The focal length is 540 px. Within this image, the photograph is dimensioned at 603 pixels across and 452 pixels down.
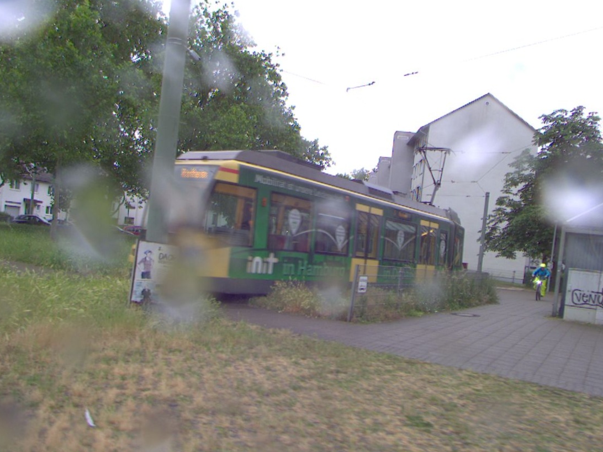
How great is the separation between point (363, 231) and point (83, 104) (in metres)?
12.8

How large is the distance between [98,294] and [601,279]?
41.4ft

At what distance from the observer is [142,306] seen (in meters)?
7.76

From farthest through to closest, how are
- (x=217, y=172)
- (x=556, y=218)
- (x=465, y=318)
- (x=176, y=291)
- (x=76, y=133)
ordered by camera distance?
(x=556, y=218) > (x=76, y=133) > (x=465, y=318) > (x=217, y=172) > (x=176, y=291)

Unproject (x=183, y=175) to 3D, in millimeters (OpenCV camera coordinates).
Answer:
(-2544, -1040, 11727)

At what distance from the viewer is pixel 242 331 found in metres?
7.76

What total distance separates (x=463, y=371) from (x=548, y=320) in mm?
8306

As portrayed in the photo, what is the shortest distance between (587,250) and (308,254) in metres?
7.81

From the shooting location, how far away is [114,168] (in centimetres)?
3702

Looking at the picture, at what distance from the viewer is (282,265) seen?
497 inches

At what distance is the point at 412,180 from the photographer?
206 ft

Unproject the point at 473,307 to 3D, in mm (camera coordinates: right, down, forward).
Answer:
(5530, 2523, 17497)

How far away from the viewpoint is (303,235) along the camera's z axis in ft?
43.5

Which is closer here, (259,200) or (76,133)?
(259,200)

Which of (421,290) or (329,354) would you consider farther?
(421,290)

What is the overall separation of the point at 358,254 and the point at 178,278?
30.4 feet

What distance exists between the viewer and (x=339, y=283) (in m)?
14.5

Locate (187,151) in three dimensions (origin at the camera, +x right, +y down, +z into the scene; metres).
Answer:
(-2.65, -1.64, 12.68)

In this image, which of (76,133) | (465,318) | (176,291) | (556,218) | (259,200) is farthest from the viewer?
(556,218)

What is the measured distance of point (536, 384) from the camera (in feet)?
22.0

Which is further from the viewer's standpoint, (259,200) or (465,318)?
(465,318)

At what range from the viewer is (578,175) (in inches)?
1436

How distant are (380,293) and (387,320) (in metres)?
0.71
